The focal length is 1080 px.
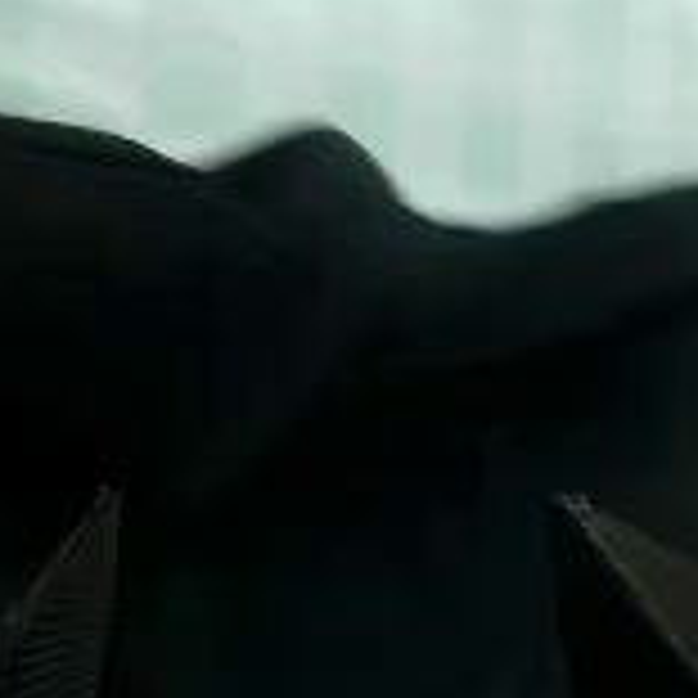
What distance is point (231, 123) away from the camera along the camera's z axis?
1.225 feet

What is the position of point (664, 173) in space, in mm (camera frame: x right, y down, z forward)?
(156, -87, 537)

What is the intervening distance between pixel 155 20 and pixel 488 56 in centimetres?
15.9

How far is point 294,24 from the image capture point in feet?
1.276

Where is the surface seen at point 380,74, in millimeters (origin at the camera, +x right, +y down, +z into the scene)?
(12, -105, 416)

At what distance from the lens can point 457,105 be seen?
1.452 ft

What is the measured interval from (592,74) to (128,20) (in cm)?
23.8

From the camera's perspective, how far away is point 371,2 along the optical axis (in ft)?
1.350

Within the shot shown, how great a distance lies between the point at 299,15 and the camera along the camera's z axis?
0.390 meters

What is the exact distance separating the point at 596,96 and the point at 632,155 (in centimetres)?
3.7

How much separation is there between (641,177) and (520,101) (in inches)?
3.65

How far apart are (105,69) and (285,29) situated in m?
0.075

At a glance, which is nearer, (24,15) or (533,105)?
(24,15)

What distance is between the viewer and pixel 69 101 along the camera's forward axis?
334mm

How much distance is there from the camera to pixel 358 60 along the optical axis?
16.07 inches

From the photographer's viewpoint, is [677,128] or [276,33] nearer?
[276,33]

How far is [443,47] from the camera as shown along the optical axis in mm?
437

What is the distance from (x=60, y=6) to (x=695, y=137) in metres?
0.345

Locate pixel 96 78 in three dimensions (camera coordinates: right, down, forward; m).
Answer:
(-0.079, -0.085, 0.340)

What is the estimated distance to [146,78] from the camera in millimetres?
351
